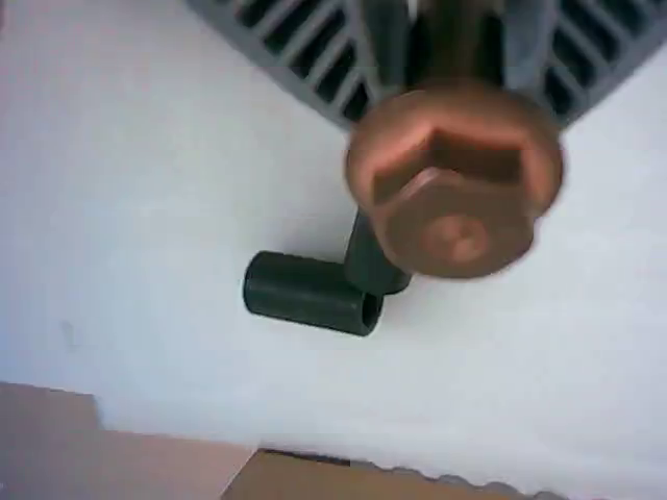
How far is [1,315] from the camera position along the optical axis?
0.197 m

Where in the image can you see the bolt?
[453,192]
